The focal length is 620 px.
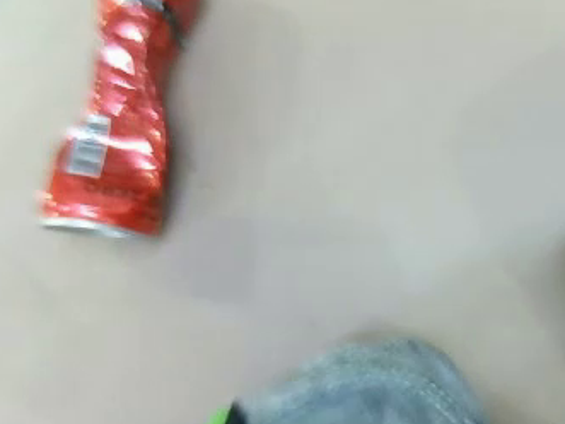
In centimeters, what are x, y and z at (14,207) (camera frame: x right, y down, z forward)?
(-14.3, -0.4, 31.0)

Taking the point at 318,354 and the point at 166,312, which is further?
the point at 166,312

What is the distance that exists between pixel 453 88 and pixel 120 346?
0.621 feet

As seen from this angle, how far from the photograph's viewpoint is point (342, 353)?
248 mm

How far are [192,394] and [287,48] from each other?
0.524 ft

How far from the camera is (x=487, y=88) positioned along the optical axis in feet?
0.805

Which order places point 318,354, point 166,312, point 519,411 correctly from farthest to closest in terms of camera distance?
point 166,312
point 318,354
point 519,411

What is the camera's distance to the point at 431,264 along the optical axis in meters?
0.243

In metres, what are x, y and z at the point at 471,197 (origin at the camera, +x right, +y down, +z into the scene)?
(0.076, -0.006, 0.242)

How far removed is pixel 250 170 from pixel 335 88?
0.051 m

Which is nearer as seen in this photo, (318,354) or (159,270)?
(318,354)

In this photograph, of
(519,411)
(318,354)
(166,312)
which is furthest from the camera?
(166,312)

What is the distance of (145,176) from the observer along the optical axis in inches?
9.76

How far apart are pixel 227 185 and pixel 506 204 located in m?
0.120

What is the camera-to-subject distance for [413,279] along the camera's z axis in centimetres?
24.5

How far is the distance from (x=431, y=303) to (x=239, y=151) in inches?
4.18

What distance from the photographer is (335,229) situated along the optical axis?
25.7 centimetres

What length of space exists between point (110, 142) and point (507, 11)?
0.177m

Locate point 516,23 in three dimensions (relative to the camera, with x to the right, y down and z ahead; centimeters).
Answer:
(9.8, -8.3, 24.5)

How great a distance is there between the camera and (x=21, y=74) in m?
0.321

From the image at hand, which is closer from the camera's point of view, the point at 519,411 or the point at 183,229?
the point at 519,411

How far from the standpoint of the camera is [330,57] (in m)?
0.268

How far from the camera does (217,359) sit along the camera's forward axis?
0.870ft
